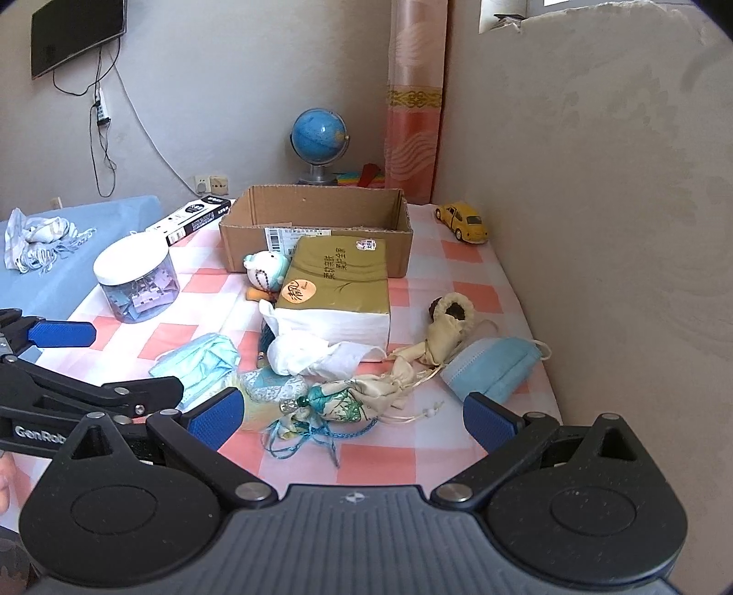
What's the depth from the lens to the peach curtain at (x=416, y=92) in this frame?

Its depth is about 78.5cm.

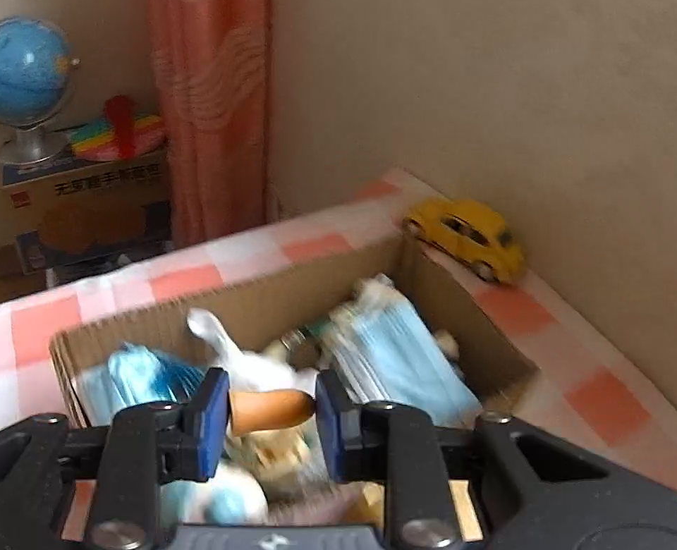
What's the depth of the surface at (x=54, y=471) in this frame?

Its depth is about 7.2cm.

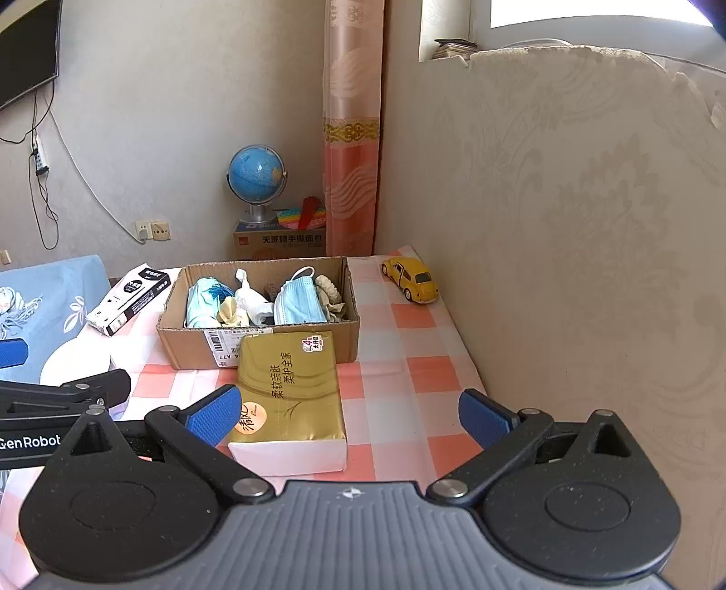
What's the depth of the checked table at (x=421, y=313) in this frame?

Its depth is about 47.6cm.

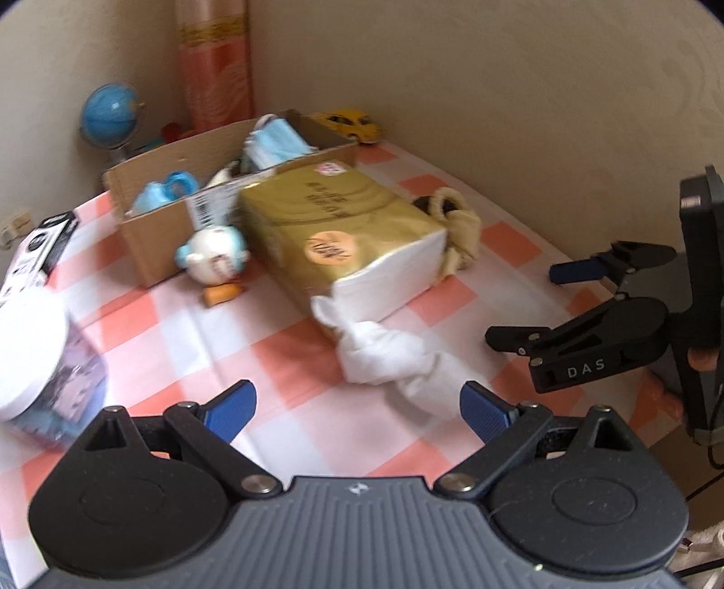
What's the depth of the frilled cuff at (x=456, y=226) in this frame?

Its depth is about 26.7cm.

